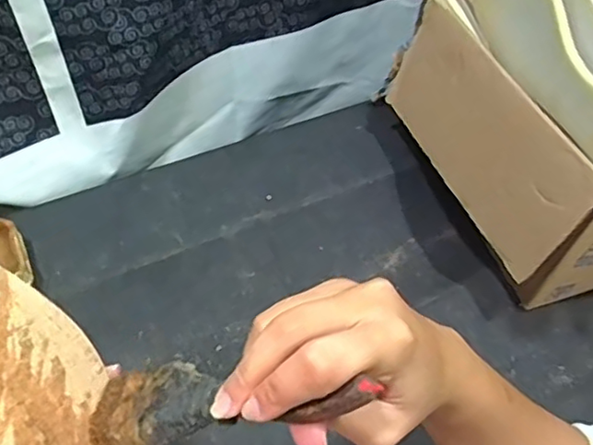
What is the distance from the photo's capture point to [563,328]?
1.782 feet

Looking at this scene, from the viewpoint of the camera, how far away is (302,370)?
221mm

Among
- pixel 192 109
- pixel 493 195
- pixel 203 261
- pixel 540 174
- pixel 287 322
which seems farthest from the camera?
pixel 192 109

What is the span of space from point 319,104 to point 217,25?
265mm

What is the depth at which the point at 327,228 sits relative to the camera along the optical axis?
1.979ft

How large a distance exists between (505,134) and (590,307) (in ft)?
0.63

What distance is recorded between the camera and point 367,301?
9.97 inches

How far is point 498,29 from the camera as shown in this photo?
0.50 m

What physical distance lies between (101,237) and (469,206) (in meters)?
0.33

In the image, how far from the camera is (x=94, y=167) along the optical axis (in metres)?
0.72

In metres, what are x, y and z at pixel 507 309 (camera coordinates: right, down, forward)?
(0.191, 0.078, 0.555)

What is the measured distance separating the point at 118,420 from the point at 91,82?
44.8 centimetres

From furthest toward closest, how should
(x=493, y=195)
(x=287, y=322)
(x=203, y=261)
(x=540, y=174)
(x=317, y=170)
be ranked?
(x=317, y=170) → (x=203, y=261) → (x=493, y=195) → (x=540, y=174) → (x=287, y=322)

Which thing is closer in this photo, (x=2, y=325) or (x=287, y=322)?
(x=287, y=322)

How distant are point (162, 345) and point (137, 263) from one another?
76mm

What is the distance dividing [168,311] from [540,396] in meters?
0.33

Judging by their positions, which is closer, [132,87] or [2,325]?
[2,325]

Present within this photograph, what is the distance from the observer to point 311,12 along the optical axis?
0.79 metres

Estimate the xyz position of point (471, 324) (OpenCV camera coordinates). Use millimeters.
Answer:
(155, 90, 544)

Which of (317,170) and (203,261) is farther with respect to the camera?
(317,170)

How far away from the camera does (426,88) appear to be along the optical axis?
0.55 meters

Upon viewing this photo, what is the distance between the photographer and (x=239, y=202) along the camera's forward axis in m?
0.59

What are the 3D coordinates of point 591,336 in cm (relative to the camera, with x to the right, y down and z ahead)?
(26.0, 10.0, 54.3)
